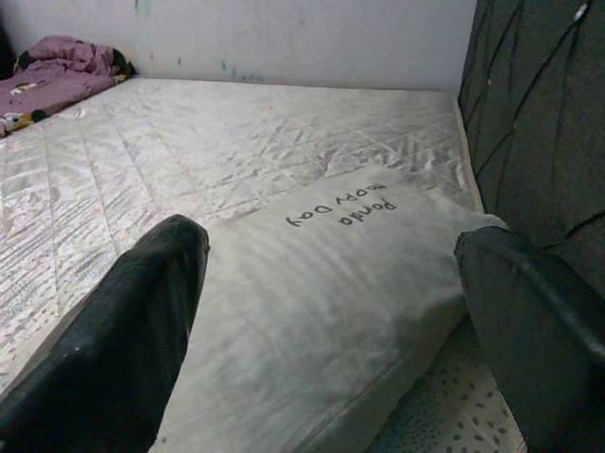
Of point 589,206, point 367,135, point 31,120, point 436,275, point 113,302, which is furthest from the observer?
point 31,120

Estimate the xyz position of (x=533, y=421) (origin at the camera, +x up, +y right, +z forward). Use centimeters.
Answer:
(-3.8, 4.4, 7.3)

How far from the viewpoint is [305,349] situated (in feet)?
1.095

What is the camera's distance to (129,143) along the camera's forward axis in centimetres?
103.6

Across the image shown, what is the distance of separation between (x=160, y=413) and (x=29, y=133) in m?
1.335

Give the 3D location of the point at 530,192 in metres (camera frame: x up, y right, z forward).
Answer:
(0.037, 0.286, 0.481)

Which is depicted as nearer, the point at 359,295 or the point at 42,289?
the point at 359,295

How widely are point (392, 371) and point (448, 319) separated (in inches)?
4.11

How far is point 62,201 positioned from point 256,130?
50.7 centimetres

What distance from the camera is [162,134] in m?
1.080

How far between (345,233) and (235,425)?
0.224 meters

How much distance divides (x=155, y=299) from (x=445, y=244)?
428 millimetres

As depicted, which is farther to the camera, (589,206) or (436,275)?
(436,275)

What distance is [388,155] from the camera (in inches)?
36.51

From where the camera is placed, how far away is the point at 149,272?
0.229 ft

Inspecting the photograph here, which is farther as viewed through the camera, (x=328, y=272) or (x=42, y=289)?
(x=42, y=289)

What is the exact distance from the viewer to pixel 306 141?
1.006 meters

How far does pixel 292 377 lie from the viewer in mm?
318

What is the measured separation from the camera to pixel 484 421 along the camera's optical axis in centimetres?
41.1

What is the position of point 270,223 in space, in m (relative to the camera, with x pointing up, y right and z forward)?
(-0.001, -0.039, 0.467)

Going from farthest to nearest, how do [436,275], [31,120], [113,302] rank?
1. [31,120]
2. [436,275]
3. [113,302]

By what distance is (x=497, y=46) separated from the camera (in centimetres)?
74.6

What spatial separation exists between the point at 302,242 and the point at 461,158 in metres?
0.626
